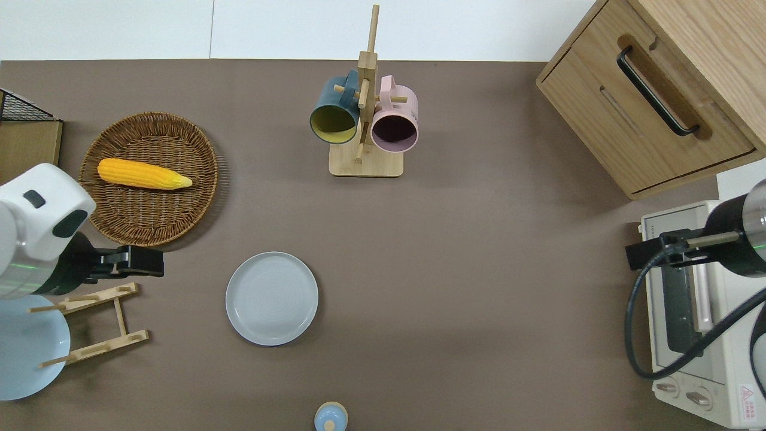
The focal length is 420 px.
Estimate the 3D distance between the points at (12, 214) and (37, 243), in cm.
3.1
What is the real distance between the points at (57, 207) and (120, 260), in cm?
10.3
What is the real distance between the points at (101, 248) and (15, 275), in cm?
12.6
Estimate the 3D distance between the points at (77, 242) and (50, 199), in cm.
6.9
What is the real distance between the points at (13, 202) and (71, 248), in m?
0.068
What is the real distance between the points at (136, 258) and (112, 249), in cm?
4.4
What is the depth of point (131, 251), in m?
0.461
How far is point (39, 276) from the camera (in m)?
0.375
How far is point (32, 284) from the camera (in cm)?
37.4
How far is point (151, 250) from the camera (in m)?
0.492
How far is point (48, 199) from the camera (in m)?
0.372
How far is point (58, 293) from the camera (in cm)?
42.6
